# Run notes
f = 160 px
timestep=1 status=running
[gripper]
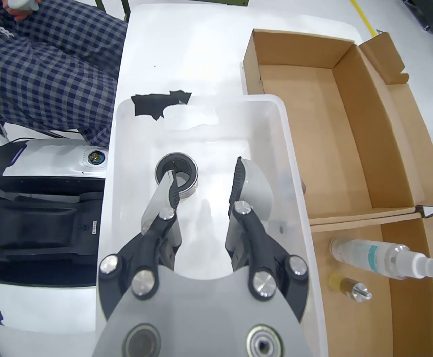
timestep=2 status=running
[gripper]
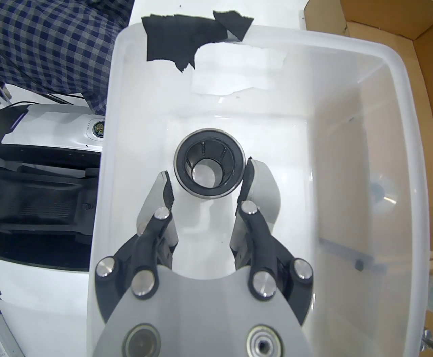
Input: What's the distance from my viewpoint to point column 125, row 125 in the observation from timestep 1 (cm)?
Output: 19.1
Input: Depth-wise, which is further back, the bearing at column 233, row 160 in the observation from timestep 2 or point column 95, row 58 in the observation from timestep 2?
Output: point column 95, row 58 in the observation from timestep 2
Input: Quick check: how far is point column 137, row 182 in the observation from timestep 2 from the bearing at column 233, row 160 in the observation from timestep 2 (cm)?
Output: 10.8
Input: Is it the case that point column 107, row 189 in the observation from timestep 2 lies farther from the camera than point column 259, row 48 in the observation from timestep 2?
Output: no
